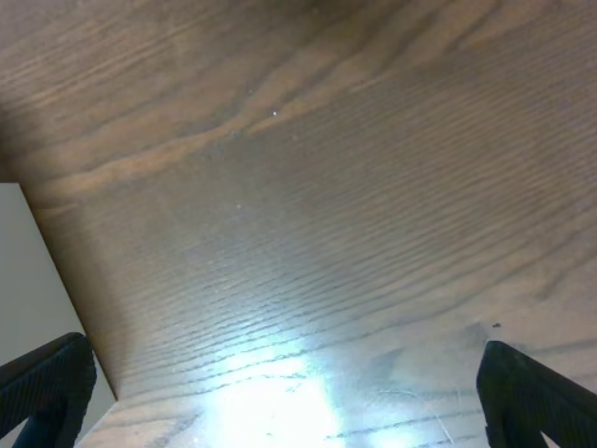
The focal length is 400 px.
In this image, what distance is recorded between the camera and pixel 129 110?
287 mm

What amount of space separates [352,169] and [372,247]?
0.056 metres

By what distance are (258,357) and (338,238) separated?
0.352 feet

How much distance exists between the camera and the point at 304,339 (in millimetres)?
296

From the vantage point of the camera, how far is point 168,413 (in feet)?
1.007

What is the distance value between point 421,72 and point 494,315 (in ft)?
0.572

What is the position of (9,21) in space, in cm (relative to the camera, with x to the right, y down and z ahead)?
(-21.4, -15.0, 28.5)

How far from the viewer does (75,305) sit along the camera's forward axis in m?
0.302

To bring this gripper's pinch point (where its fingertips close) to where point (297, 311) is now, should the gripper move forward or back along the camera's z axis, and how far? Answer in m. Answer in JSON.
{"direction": "forward", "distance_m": 0.199}

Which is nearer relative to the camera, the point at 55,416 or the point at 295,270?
the point at 55,416

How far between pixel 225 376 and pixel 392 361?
12.3 centimetres

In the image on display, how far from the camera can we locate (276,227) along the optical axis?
0.948 ft

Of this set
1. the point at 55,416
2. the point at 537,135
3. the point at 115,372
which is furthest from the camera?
the point at 115,372

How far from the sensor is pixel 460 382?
292 mm

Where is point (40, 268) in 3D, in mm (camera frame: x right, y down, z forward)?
(-187, 32, 282)

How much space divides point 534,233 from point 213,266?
0.735 ft

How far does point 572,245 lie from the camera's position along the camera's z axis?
0.279 metres

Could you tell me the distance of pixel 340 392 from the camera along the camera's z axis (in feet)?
0.977

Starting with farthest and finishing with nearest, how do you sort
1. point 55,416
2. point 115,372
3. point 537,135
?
point 115,372 → point 537,135 → point 55,416

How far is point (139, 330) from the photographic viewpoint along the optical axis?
0.302 meters

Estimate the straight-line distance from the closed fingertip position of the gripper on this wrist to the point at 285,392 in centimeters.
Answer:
22.5

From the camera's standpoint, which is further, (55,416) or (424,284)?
(424,284)

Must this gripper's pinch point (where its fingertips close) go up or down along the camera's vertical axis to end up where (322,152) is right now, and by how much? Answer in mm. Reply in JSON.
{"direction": "up", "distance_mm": 84}

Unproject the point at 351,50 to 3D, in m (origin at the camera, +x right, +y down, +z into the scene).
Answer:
(0.036, -0.118, 0.275)

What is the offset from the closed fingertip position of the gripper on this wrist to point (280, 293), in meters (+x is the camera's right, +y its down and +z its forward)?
(-0.009, 0.016, 0.198)

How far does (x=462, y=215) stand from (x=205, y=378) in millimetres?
221

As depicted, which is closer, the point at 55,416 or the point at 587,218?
the point at 55,416
